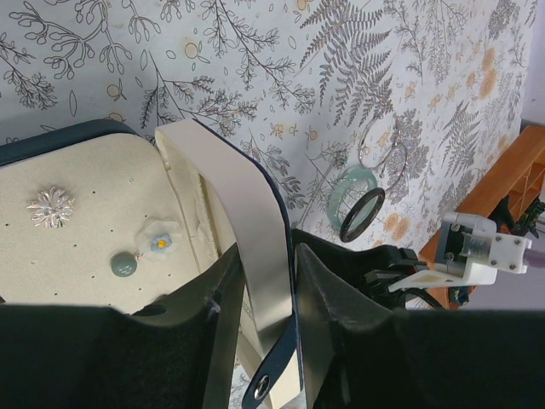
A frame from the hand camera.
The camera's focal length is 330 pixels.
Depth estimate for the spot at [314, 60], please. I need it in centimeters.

Roughly 26.9 centimetres.

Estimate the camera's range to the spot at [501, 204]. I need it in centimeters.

Roughly 56.7 centimetres.

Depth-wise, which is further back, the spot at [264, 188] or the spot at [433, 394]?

The spot at [264, 188].

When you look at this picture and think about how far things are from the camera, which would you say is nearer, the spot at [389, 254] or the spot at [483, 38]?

The spot at [389, 254].

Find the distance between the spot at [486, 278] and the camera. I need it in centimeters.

Roughly 21.2 centimetres.

